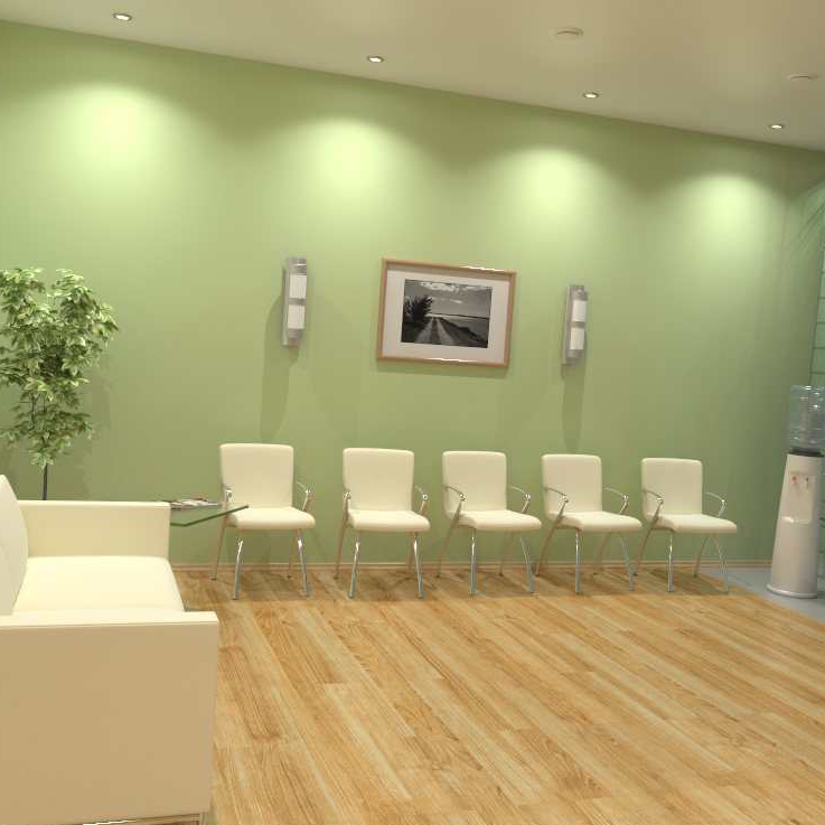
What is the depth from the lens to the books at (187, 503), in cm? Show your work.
Edges: (160, 501), (221, 505)
Real size parallel to the image plane ≈ 34.9 cm
Apparent size = sqrt((221 - 160)^2 + (505 - 501)^2) = 61 px
Focal length ≈ 990 px
Depth = focal length * real size / apparent size = 990 * 34.9 / 61 = 566.4 cm
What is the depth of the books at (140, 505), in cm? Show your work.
Edges: (108, 502), (173, 510)
Real size parallel to the image plane ≈ 35.2 cm
Apparent size = sqrt((173 - 108)^2 + (510 - 502)^2) = 65 px
Depth = focal length * real size / apparent size = 990 * 35.2 / 65 = 536.1 cm
